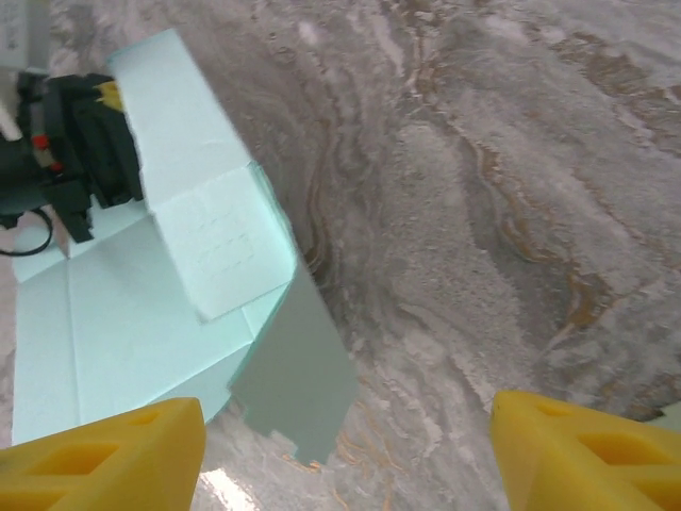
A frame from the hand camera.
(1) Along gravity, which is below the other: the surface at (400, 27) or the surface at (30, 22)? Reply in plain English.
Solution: It's the surface at (400, 27).
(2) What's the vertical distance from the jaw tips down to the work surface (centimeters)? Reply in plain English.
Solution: I'd estimate 14.1 cm.
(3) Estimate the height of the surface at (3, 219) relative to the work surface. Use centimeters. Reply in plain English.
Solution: It's 8.3 cm up.
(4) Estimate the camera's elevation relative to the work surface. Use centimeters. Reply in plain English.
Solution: The camera is at 23.6 cm.
